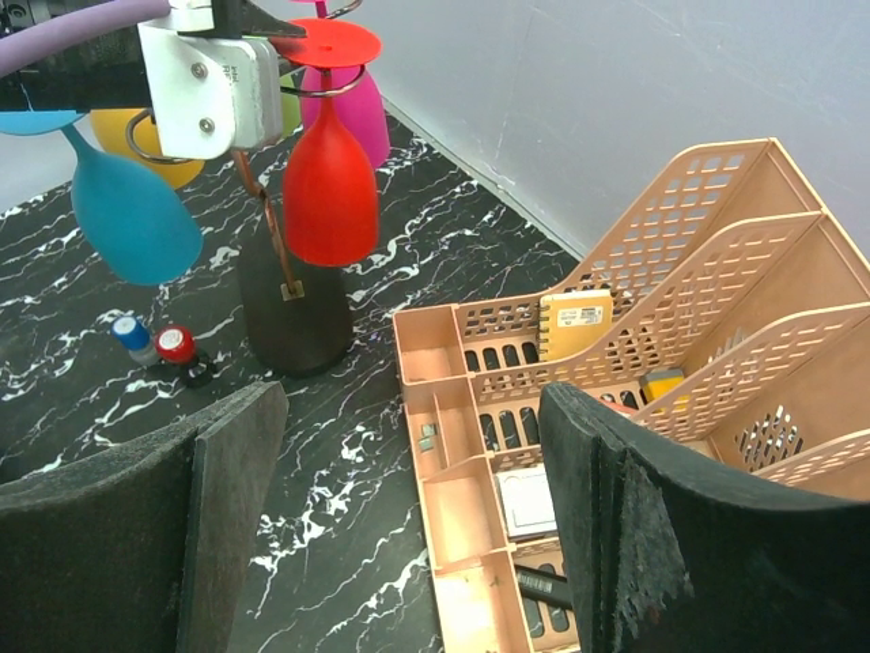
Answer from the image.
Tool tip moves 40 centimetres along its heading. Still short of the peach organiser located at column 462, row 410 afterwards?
no
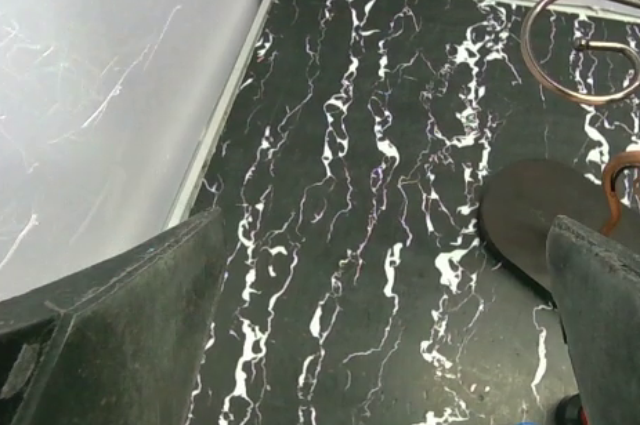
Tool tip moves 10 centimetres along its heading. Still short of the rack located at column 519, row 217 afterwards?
yes
